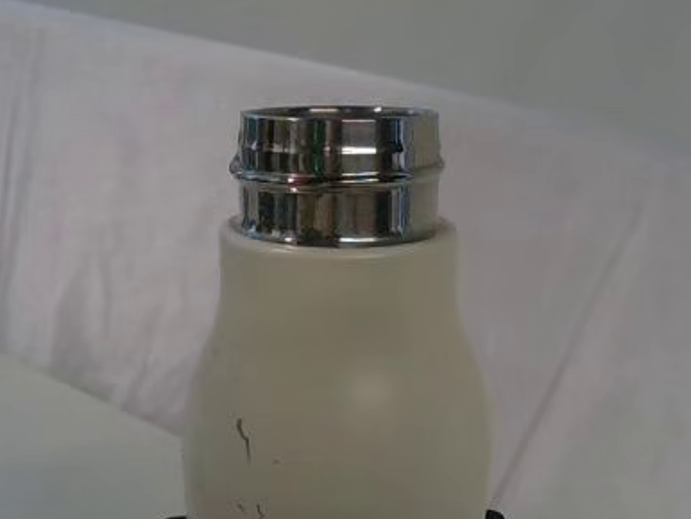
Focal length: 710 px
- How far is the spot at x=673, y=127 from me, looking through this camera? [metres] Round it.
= 0.68
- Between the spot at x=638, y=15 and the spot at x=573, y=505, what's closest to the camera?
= spot at x=573, y=505
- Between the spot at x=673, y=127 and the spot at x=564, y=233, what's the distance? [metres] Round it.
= 0.27
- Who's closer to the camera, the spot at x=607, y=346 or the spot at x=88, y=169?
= spot at x=607, y=346
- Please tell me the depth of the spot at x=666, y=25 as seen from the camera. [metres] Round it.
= 0.68
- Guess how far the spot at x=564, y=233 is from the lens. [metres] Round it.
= 0.49
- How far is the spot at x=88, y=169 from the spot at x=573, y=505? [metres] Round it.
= 0.50
